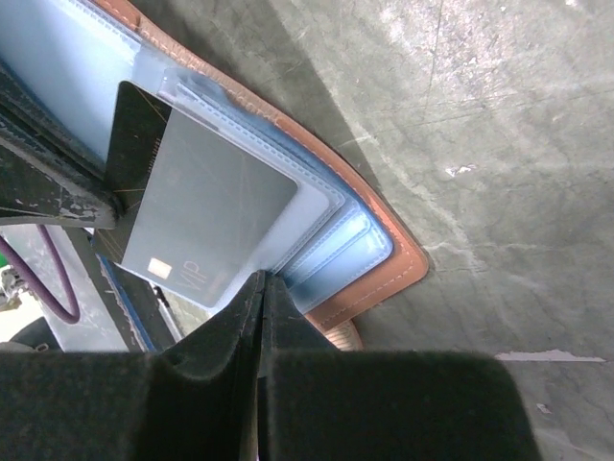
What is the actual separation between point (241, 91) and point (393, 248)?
0.218 feet

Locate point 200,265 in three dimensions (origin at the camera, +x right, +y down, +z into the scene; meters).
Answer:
(-0.038, 0.012, 0.147)

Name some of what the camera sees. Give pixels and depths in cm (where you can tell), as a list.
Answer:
- grey credit card (204, 211): 12.9 cm
- clear pocket page (287, 228)
- dark credit card (134, 130): 11.5 cm

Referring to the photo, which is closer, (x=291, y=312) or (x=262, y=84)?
(x=291, y=312)

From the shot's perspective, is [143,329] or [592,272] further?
[143,329]

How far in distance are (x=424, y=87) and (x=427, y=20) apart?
14 millimetres

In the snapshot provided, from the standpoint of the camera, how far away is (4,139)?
0.367 ft

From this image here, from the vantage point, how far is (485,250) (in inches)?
3.95

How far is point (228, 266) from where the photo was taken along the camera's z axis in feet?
0.471

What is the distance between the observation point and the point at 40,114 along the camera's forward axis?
0.403 ft

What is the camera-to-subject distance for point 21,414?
0.029 m

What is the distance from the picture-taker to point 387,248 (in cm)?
11.4

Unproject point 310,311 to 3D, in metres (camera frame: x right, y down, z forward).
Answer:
(0.001, 0.027, 0.140)

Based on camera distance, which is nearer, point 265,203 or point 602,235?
point 602,235

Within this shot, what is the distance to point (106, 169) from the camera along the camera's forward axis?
0.428 ft

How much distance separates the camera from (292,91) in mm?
120

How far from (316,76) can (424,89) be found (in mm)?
32
